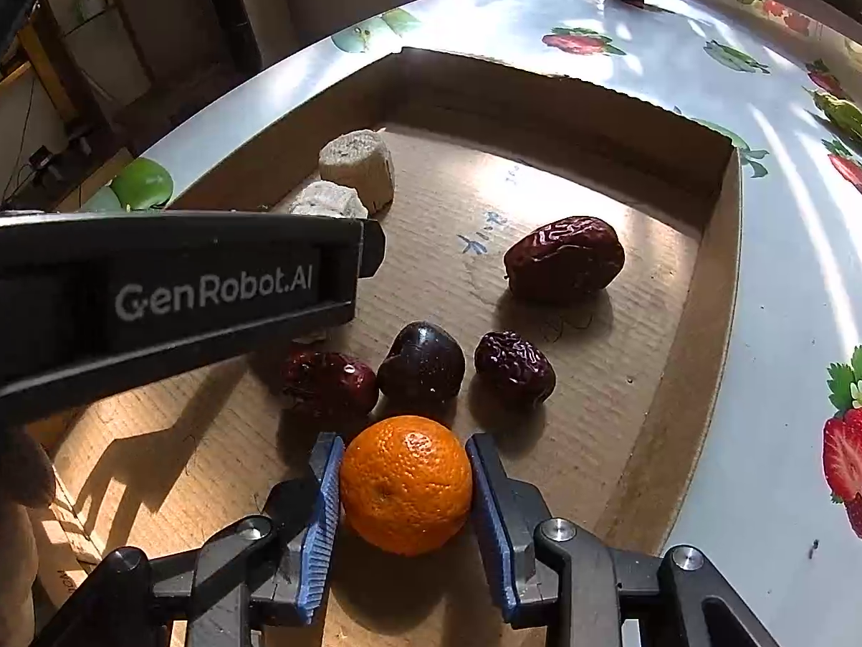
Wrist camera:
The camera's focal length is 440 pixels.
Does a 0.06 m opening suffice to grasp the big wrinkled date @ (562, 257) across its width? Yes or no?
Yes

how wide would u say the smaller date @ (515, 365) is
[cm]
2.7 cm or so.

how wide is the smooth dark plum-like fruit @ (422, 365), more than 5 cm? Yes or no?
No

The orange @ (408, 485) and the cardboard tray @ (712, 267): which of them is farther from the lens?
The cardboard tray is more distant.

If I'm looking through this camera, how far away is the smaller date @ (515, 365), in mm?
Its depth is about 127 mm.

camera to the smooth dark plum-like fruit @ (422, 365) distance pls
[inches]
I'd estimate 5.0 in.

